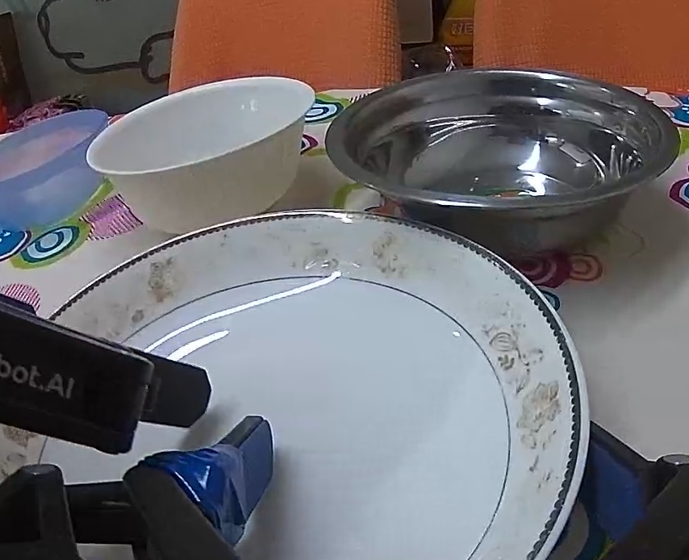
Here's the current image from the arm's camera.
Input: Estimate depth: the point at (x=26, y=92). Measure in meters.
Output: 1.535 m
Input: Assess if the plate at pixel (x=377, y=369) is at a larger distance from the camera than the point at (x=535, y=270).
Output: No
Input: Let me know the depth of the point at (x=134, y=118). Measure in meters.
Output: 0.308 m
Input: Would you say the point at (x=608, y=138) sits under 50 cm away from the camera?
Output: Yes
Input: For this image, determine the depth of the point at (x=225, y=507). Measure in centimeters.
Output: 10.2 cm
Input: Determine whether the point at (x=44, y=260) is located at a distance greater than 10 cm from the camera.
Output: Yes
